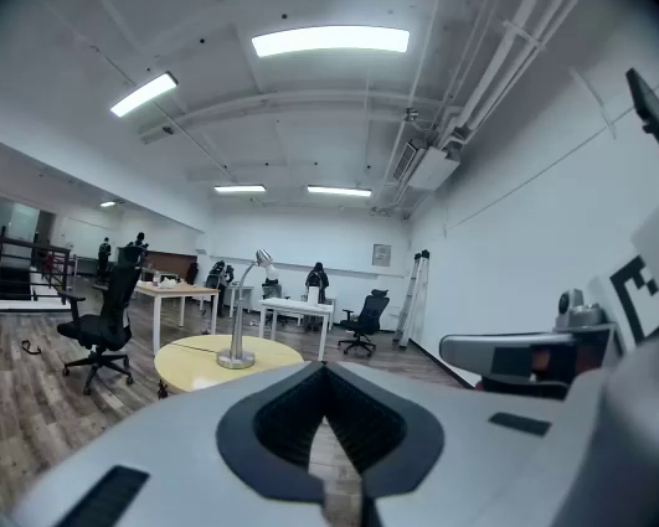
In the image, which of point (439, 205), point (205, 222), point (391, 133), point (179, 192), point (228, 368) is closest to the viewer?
point (228, 368)

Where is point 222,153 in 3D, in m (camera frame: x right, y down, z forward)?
(-2.264, -2.393, 3.343)

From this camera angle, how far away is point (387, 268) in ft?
15.43

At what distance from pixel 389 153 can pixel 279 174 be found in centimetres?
243.1

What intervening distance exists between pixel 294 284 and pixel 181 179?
4129 mm

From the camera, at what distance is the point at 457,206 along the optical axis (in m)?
2.63

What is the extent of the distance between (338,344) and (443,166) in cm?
338.0

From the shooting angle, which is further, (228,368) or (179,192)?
(179,192)

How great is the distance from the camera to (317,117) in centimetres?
247.9

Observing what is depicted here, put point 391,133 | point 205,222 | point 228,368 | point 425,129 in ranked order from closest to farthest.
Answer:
point 228,368 < point 425,129 < point 391,133 < point 205,222

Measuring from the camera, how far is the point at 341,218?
4975mm

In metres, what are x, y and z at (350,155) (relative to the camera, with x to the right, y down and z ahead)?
(0.407, -2.035, 3.246)

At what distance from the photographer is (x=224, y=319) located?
3.70m

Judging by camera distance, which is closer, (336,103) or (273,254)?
(336,103)

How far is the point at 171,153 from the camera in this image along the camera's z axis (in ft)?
10.23

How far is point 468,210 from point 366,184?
2305 mm

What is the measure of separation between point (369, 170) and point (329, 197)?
1.37 m

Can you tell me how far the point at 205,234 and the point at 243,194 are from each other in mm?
1857

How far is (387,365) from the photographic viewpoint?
2504 millimetres

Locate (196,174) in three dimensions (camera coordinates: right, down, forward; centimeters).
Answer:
(-343.2, -236.0, 397.8)

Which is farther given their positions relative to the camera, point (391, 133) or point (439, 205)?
point (439, 205)

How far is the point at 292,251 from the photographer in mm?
4954

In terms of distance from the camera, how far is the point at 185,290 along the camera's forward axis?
2.04 meters
